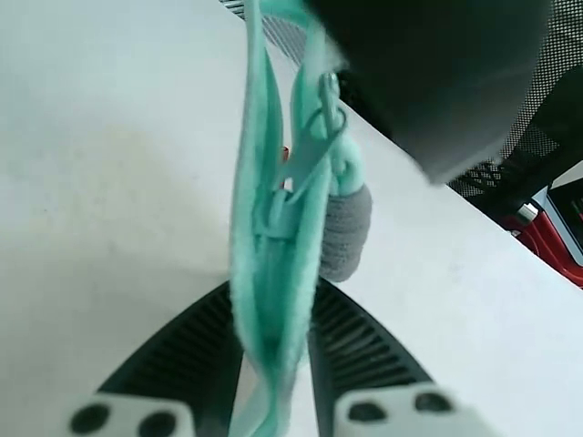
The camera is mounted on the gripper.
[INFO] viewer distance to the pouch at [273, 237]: 11.0cm
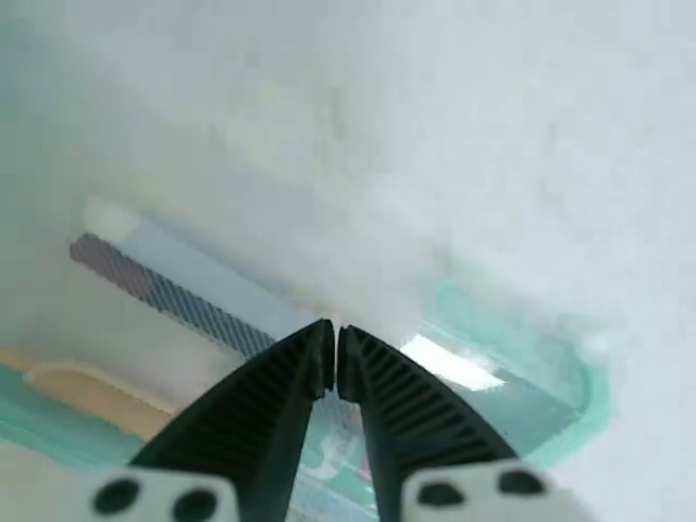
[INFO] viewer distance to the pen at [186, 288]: 16.7cm
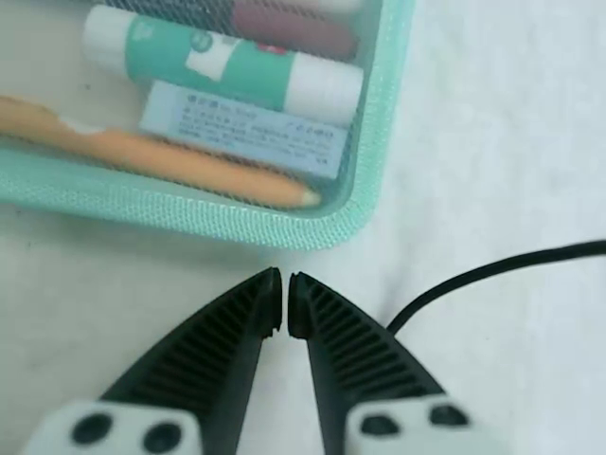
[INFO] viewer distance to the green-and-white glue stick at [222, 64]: 15.6cm
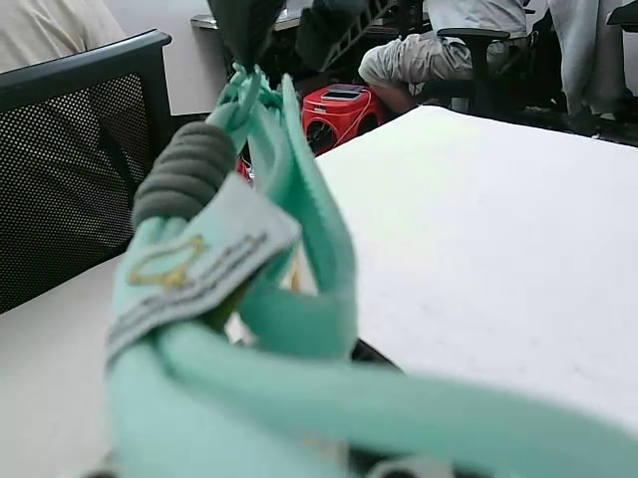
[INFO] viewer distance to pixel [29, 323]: 36.6cm
